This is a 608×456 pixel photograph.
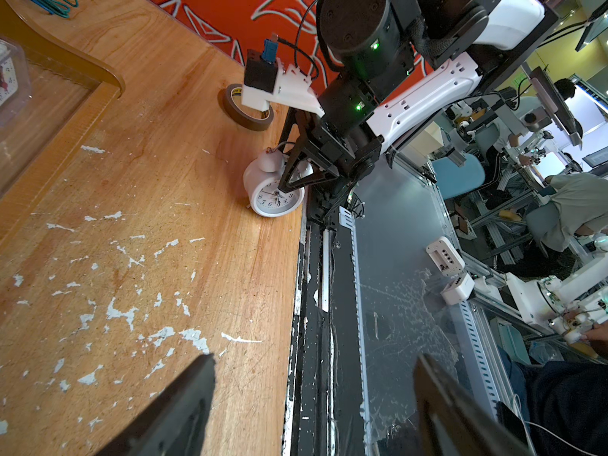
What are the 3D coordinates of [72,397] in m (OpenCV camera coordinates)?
(-0.182, 0.125, 0.211)

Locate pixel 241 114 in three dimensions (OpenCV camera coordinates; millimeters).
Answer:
(-115, -197, 470)

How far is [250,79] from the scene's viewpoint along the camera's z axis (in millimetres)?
255

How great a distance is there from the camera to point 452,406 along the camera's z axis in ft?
0.225

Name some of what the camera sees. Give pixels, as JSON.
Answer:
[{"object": "brown tape roll", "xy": [248, 109]}]

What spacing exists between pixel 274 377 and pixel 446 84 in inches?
15.52

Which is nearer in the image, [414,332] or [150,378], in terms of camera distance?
[150,378]

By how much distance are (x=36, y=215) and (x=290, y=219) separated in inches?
11.64

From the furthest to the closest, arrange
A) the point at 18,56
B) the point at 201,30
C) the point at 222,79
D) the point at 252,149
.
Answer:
the point at 201,30, the point at 222,79, the point at 252,149, the point at 18,56

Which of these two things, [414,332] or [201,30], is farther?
[201,30]

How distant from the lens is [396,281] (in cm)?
51.4

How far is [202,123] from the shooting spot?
42.8 centimetres

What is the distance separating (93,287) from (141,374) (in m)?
0.089

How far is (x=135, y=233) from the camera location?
0.292 meters

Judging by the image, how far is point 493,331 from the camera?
64.8 centimetres

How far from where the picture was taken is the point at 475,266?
730 millimetres

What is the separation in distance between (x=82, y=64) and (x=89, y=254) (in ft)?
0.761

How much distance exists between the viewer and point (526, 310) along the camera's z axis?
0.732 meters
